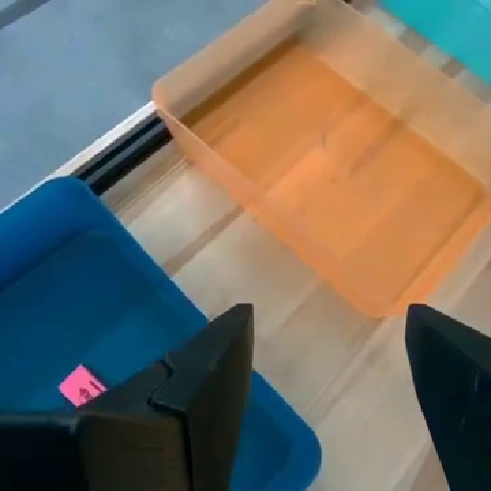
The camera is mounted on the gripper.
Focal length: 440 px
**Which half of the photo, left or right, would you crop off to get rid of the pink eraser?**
left

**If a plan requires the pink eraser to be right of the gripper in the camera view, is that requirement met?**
no

